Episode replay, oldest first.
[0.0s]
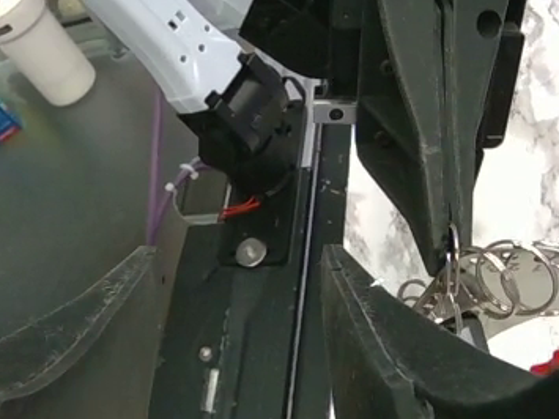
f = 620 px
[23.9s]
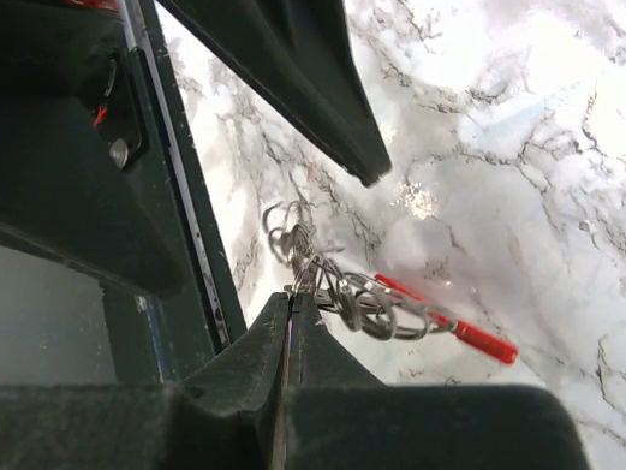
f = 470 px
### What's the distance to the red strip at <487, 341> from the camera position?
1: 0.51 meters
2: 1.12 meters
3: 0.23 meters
3

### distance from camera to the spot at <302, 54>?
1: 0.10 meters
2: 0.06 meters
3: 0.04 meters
1

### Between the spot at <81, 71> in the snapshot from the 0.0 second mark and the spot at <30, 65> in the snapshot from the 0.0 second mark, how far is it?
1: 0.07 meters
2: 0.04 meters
1

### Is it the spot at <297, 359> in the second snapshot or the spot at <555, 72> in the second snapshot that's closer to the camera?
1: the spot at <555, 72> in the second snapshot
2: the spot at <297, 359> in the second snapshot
2

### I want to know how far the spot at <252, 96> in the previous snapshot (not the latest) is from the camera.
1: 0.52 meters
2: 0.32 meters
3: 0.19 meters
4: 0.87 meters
1

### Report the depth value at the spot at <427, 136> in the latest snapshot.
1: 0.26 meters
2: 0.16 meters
1

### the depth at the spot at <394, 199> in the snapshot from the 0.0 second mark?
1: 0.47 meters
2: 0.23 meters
2

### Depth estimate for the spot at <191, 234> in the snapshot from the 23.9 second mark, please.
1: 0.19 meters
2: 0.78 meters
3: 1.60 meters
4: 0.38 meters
4

